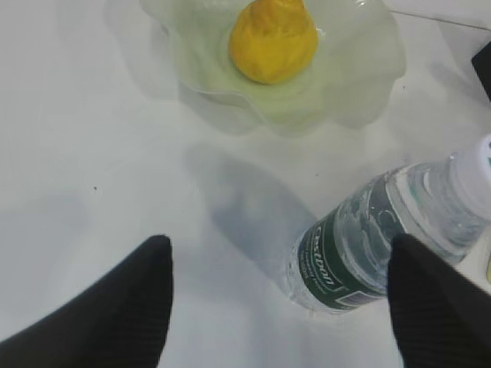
1. Teleop here, how wide is the yellow pear so I can set the jaws?
The width across the yellow pear works out to 69 mm.
2. What depth would a depth sensor at the camera report for the yellow pear?
In camera coordinates, the yellow pear has a depth of 331 mm.
3. What distance separates the bottle from the camera?
Measured from the camera, the bottle is 184 mm away.
